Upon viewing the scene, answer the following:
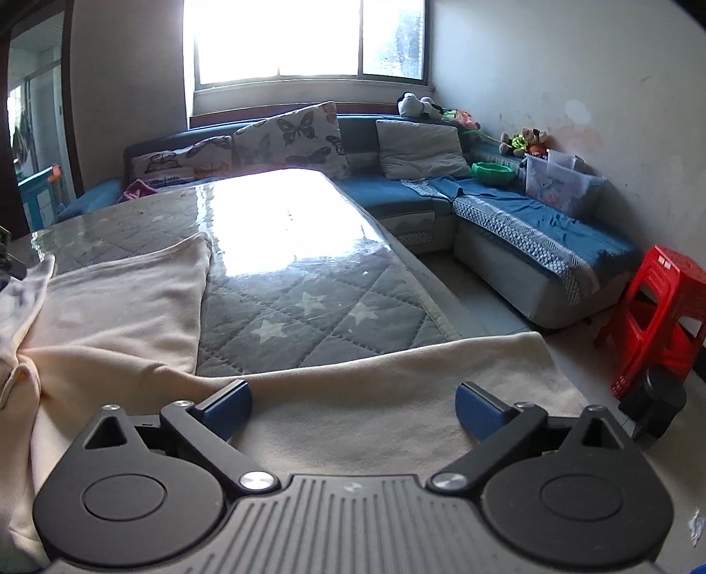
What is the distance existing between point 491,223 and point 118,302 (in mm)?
1428

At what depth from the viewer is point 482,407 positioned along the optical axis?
0.108m

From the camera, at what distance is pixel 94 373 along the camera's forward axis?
0.133 meters

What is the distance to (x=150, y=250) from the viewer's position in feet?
1.029

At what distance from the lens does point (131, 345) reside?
0.596 ft

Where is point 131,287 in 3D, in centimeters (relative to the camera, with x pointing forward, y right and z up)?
(24.0, -19.3, 1.4)

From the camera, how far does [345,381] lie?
16.9 centimetres

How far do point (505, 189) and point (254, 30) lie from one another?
226.2cm

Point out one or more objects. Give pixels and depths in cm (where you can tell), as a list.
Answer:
- blue sofa [530, 221]: 130.1 cm
- red stool [658, 309]

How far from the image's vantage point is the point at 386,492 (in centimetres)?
5.5

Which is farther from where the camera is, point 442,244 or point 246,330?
point 442,244

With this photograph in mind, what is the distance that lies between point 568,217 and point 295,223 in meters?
1.593

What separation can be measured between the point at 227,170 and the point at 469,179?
140.6 centimetres

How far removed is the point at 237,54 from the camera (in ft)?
6.353

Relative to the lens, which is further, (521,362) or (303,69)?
(303,69)

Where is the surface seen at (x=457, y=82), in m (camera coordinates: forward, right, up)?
(2.217, 0.881, 1.863)

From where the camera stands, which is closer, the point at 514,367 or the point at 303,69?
the point at 514,367

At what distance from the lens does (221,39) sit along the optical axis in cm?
180.6
